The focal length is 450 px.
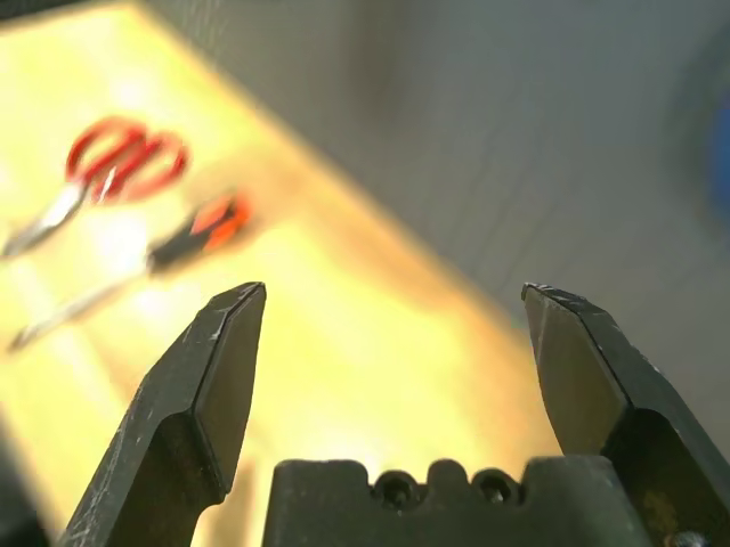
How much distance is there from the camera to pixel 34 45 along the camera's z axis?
0.479 meters

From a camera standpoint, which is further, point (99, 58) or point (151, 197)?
point (99, 58)

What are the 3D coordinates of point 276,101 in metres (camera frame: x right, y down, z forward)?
(-0.076, -0.151, 0.405)

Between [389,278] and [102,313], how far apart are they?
0.206m

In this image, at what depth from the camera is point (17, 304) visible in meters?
0.303

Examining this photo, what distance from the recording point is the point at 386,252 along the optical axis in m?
0.367

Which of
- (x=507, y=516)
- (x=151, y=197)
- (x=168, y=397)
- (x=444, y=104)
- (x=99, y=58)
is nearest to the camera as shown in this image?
(x=507, y=516)

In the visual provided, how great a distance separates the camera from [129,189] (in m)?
0.379

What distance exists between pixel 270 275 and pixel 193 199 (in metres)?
0.103

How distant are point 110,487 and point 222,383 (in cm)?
2.9

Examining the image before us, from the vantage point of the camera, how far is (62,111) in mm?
424

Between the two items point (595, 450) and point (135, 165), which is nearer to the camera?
point (595, 450)

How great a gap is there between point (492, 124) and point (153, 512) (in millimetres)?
243

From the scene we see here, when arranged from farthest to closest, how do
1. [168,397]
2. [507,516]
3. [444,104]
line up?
[444,104], [168,397], [507,516]

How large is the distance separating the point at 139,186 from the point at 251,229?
107 millimetres

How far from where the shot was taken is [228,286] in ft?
1.089

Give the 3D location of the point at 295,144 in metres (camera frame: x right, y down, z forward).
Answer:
(-0.060, -0.116, 0.415)

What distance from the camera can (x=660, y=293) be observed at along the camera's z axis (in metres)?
0.229

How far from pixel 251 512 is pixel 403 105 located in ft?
0.857

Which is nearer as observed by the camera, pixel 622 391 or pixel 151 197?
pixel 622 391

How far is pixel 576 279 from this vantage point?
26.3 cm

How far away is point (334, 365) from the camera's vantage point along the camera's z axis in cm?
30.4

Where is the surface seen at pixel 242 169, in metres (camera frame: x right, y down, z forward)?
(-0.107, -0.091, 0.407)
